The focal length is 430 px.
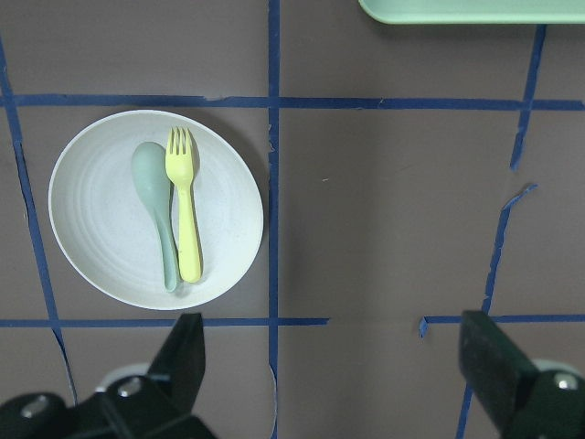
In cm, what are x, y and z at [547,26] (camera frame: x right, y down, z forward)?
(22.2, -17.2, 38.1)

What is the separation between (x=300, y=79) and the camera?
0.390m

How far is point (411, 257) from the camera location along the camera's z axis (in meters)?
0.456

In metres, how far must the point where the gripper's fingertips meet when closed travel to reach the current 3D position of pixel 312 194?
0.277

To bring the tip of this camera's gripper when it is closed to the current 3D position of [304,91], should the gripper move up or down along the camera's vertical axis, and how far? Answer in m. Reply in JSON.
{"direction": "up", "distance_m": 0.156}

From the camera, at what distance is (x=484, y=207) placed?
0.439 metres

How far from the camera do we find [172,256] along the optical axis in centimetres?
43.2

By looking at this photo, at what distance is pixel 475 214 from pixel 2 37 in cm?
47.2

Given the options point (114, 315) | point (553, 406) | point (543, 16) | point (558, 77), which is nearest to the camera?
point (553, 406)

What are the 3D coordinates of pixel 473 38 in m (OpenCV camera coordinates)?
(0.156, -0.161, 0.383)

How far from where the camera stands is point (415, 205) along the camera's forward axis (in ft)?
1.430

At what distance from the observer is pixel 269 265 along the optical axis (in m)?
0.455

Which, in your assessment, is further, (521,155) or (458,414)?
(458,414)

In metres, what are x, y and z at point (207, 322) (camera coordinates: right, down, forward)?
(-0.103, 0.116, 0.476)

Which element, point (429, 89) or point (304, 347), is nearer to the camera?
point (429, 89)

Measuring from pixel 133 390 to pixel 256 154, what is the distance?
1.090 feet

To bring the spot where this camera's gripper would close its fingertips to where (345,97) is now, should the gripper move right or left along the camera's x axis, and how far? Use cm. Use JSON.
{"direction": "right", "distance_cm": 3.0}

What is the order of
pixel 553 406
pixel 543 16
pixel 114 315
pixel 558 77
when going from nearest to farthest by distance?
1. pixel 553 406
2. pixel 543 16
3. pixel 558 77
4. pixel 114 315

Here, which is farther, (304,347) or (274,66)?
(304,347)

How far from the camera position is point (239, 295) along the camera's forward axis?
467mm

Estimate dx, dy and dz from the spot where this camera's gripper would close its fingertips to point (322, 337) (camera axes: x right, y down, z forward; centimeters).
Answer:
(1.4, 9.8, 32.8)

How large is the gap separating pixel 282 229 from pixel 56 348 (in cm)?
29.3

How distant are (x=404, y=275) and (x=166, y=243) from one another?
0.825 feet

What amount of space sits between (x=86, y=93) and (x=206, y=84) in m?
0.109

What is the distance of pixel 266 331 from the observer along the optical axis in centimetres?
48.2

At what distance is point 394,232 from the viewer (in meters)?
0.445

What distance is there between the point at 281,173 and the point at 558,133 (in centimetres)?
27.4
